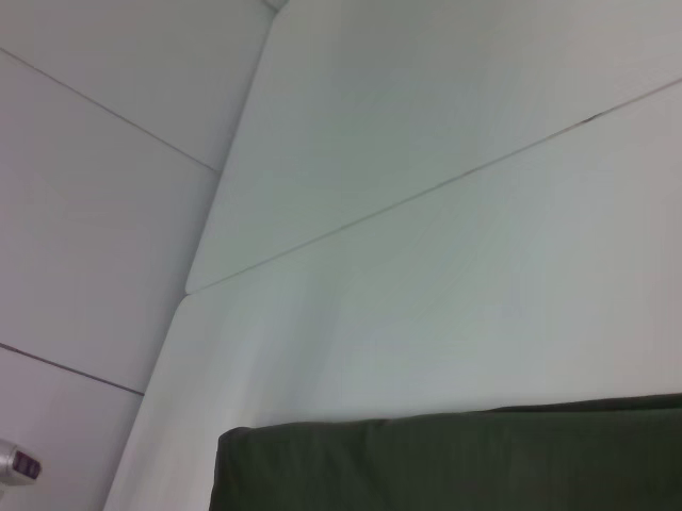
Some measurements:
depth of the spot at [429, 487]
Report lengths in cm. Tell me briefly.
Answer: Estimated at 42.7 cm.
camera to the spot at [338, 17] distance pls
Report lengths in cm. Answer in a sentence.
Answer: I'd say 99.4 cm.
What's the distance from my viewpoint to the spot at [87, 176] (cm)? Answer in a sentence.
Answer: Its depth is about 101.2 cm.
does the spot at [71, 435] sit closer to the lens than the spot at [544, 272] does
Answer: No
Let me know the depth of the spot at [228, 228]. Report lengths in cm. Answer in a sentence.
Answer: It's 99.3 cm away.
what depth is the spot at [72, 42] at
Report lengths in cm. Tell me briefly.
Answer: Estimated at 103.9 cm.
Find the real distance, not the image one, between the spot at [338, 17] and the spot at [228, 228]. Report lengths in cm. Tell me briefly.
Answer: Estimated: 36.4 cm.
